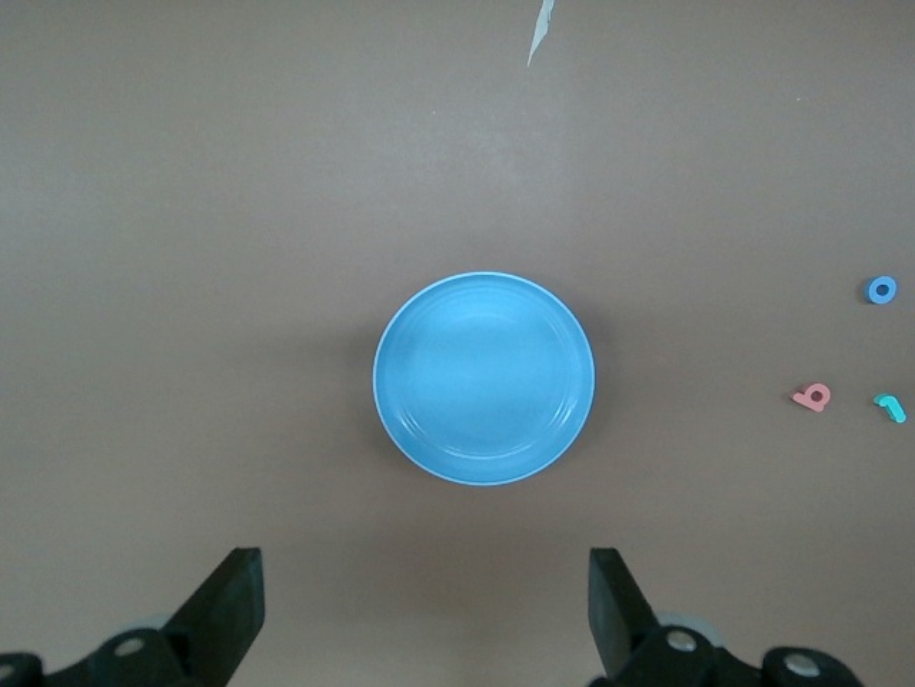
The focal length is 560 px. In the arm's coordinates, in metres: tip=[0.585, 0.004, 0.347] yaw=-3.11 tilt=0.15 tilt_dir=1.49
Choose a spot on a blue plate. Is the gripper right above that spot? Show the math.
Blue plate: pixel (483, 364)
Where the gripper would land: (457, 327)
Error right in the picture ≈ 0.024 m
Error up in the picture ≈ -0.035 m
Picture right, in the arm's axes = (cos(yaw), sin(yaw)) = (cos(-3.11), sin(-3.11)) = (-1.000, -0.032)
Picture up, in the arm's axes = (-sin(yaw), cos(yaw)) = (0.032, -1.000)
Move = error right · picture right + error up · picture up = 0.024 · (-1.000, -0.032) + (-0.035) · (0.032, -1.000) = (-0.025, 0.034) m
Target = tip + move = (0.585, 0.004) + (-0.025, 0.034) = (0.560, 0.038) m
Length of the move = √((-0.025)² + 0.034²) = 0.042 m
Lined up (within 0.02 m)? 0.042 ≥ 0.02, so no
